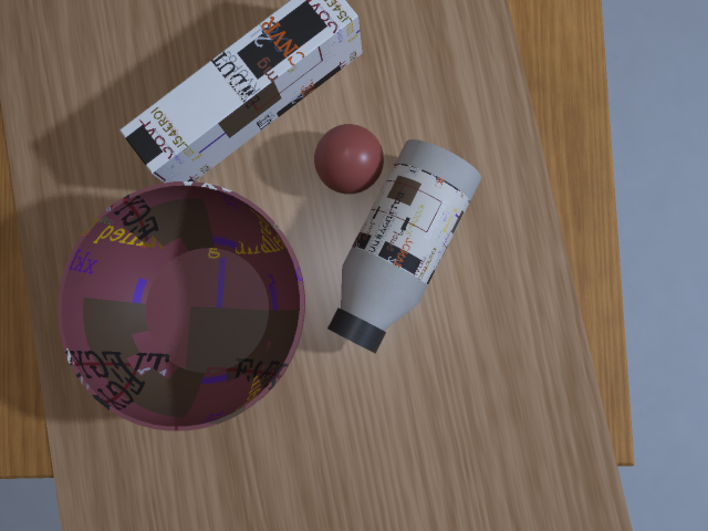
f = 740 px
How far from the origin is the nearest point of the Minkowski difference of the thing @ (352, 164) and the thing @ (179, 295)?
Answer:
4.1 cm.
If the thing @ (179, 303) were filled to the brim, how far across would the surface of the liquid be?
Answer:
12.4 cm.
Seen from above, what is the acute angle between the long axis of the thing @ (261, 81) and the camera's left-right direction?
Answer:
38°.
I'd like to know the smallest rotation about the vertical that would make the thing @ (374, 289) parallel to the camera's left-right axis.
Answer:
63°.
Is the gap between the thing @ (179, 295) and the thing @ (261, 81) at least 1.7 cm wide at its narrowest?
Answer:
Nope.
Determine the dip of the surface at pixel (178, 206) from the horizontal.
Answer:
68°.
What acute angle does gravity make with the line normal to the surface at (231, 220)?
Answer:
60°.
